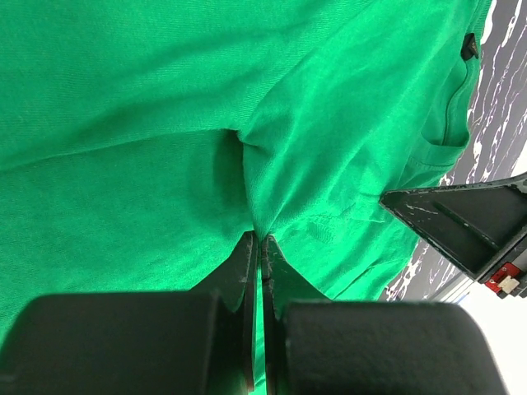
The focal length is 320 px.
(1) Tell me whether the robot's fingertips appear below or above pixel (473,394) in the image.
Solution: above
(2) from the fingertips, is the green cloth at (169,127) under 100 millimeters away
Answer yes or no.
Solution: yes
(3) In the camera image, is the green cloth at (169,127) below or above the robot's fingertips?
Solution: above
